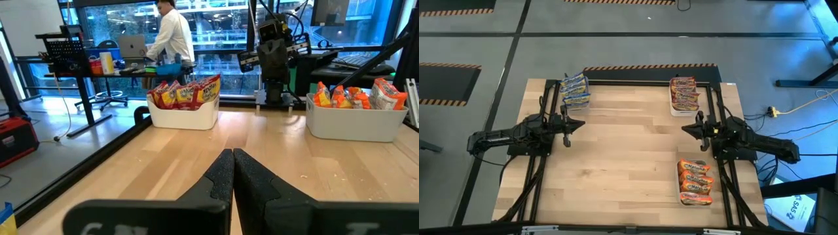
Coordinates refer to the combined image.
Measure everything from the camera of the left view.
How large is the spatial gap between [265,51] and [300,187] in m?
0.34

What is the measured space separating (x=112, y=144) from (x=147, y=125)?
142 mm

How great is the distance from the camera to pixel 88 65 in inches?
85.97

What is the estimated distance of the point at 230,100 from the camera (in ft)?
2.64

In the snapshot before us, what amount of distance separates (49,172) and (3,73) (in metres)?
1.82

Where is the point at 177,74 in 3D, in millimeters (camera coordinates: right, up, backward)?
(-344, 458, -2120)

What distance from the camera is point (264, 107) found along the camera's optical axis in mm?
742

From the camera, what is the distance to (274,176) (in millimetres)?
75

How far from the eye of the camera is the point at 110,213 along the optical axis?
0.116 feet

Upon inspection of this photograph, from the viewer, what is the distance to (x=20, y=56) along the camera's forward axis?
3.46 meters

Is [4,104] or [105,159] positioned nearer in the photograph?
[105,159]

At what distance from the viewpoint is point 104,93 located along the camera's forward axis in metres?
3.79

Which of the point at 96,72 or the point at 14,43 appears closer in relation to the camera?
the point at 96,72

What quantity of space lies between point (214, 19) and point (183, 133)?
3.02 meters

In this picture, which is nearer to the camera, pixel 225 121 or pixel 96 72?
pixel 225 121

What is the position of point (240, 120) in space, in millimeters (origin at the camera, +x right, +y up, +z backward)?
(90, -2, -654)

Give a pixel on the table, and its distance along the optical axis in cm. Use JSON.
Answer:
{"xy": [262, 143], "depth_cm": 50.8}

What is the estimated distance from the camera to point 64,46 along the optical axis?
2.12 meters
